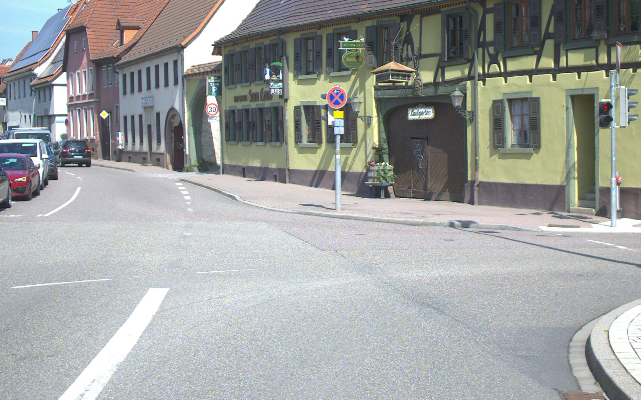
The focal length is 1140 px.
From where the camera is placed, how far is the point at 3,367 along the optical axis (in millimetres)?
9024

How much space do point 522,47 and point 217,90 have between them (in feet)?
70.8

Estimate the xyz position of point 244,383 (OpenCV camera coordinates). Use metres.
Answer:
(-0.54, 1.36, 8.38)

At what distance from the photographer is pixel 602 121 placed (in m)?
30.6

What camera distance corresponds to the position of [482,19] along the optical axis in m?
33.6

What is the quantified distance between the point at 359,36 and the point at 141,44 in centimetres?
3514

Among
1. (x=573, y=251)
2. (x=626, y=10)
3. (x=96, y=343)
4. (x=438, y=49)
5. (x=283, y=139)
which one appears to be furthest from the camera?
(x=283, y=139)

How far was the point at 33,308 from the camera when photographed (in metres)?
12.6

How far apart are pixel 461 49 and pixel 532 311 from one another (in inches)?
927

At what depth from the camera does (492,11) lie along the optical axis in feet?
110

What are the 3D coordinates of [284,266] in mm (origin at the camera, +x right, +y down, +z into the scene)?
(-524, 1084, 17569)

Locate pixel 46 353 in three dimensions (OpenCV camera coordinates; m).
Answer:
(-2.31, 1.33, 9.72)

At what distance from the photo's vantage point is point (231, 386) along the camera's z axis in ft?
27.2

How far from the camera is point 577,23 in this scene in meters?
30.4

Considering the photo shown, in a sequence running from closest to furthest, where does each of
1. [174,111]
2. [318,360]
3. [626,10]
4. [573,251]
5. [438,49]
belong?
[318,360] → [573,251] → [626,10] → [438,49] → [174,111]

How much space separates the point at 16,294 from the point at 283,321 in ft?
12.7

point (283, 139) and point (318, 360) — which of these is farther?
point (283, 139)

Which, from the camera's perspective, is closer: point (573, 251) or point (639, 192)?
point (573, 251)

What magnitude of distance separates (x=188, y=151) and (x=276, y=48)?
16890 mm

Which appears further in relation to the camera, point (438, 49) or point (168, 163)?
point (168, 163)

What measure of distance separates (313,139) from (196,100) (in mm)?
15819

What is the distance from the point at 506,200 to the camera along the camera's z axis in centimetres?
3325

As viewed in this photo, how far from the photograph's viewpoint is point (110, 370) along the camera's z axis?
29.1 ft
